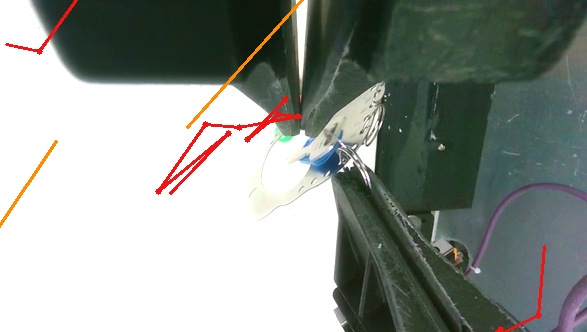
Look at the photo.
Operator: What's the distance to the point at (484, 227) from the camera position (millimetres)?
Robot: about 416 mm
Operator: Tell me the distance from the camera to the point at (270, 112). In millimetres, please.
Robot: about 110 mm
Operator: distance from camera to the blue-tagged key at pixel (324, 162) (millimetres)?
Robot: about 144 mm
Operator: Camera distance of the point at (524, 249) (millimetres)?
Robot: about 438 mm
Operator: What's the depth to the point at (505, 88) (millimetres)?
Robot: about 351 mm
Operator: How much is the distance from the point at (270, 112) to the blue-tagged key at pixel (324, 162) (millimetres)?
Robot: about 45 mm
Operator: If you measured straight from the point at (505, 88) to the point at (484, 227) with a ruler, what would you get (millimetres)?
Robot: about 190 mm
